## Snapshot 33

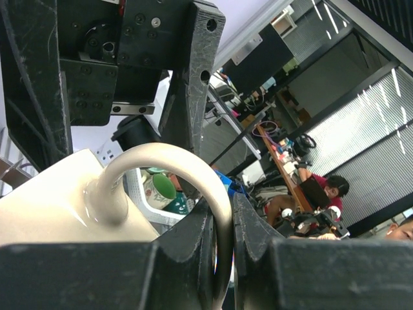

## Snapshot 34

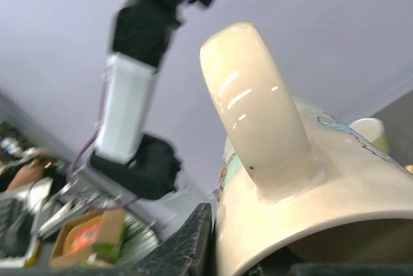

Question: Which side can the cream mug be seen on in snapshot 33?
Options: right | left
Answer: left

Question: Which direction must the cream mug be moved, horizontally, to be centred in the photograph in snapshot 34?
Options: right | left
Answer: left

